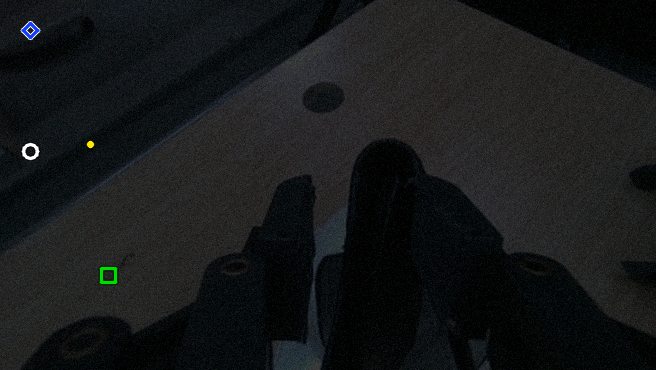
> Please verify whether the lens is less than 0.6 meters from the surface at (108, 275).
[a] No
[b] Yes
b
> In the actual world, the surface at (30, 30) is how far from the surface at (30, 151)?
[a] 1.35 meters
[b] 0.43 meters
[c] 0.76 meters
b
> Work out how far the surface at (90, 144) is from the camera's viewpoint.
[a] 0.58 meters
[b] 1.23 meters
b
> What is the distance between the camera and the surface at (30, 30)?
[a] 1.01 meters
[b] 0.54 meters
a
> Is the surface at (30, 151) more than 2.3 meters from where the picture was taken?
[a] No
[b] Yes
a
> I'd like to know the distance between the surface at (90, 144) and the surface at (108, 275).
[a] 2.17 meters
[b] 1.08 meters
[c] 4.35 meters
b
